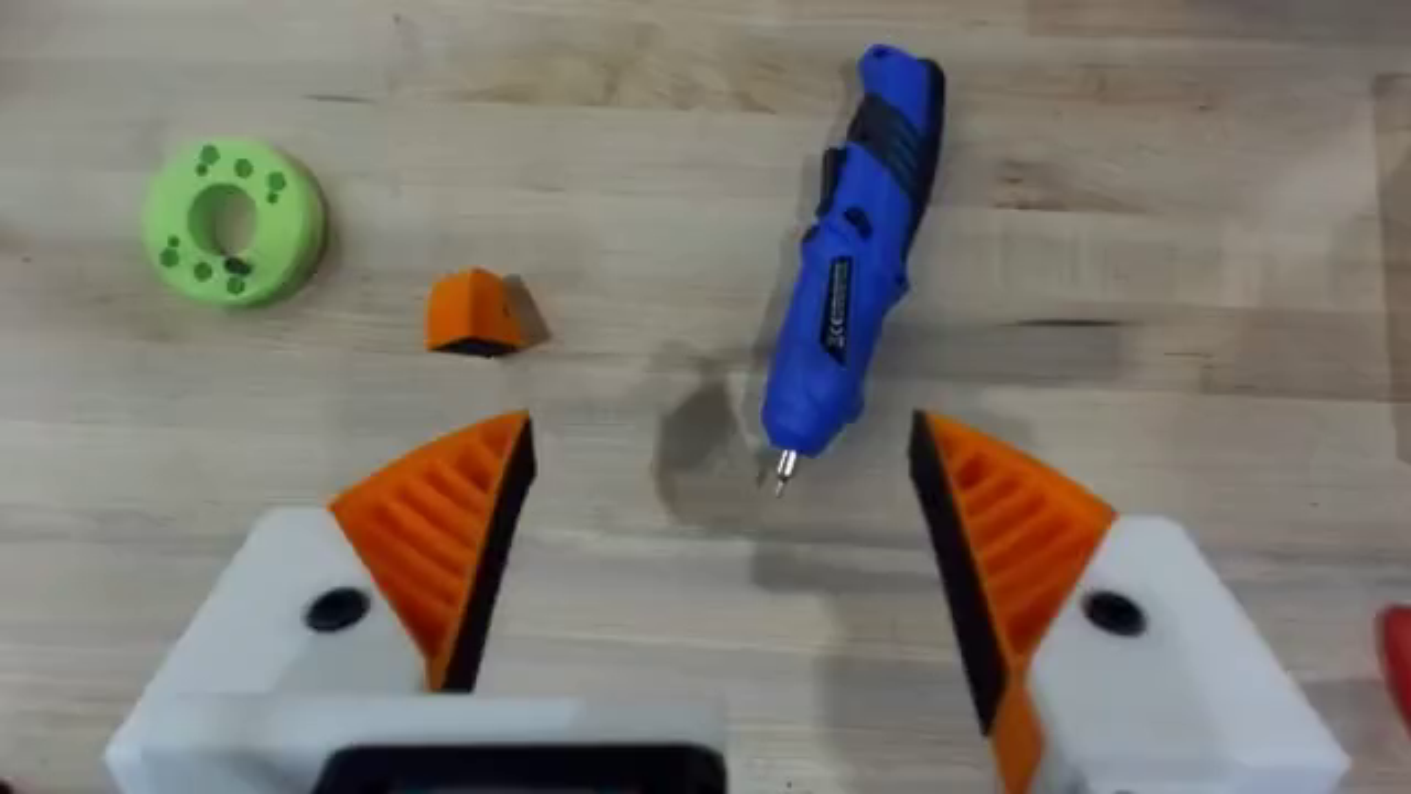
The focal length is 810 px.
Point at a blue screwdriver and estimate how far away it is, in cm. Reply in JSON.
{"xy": [849, 243], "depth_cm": 38.6}
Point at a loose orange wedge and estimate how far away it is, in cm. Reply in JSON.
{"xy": [477, 314], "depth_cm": 36.3}
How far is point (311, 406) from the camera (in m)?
0.437
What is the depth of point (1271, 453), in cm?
42.1
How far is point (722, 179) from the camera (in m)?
0.429
